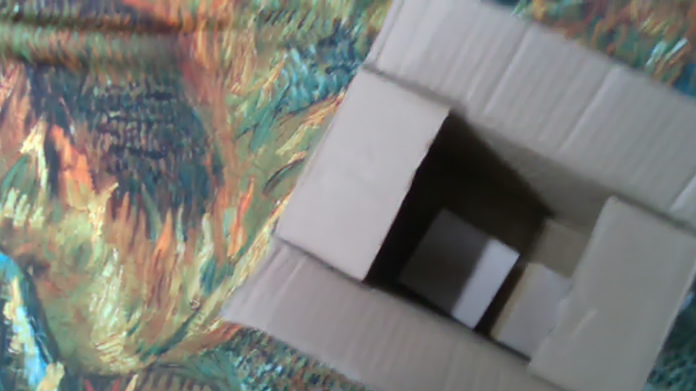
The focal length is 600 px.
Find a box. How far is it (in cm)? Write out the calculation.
Location: (495, 127)
Opposite edges: (321, 142), (674, 315)
Span in the image = √((674 - 321)² + (315 - 142)²) = 393 px
Physical span ≈ 20.7 cm
Depth = focal length · physical span / span in the image = 600 · 20.7 / 393 = 31.6 cm
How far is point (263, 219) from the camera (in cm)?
47.2
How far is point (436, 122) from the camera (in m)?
0.319
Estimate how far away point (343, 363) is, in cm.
30.9
